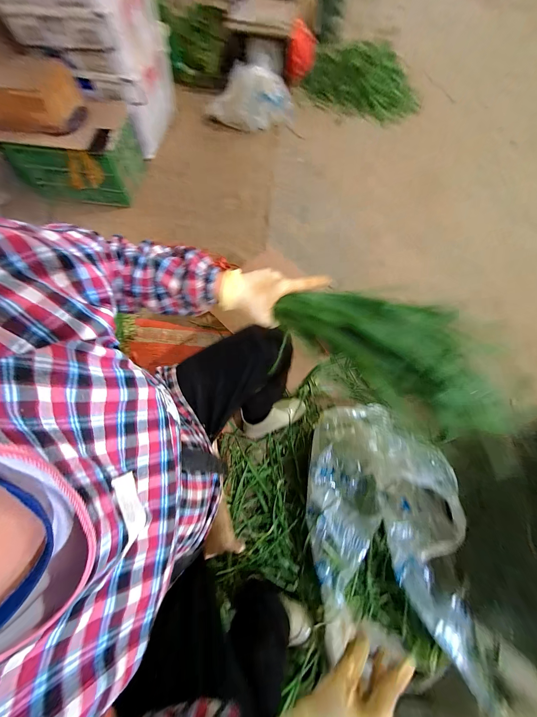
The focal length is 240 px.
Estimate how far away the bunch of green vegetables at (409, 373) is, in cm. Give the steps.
Opposite edges: (286, 295), (512, 430)
Actual span ≈ 36.2 cm
Span in pixels = √((512 − 286)² + (430 − 295)²) = 263 px
Depth = focal length × actual span / span in pixels = 240 × 36.2 / 263 = 33.0 cm
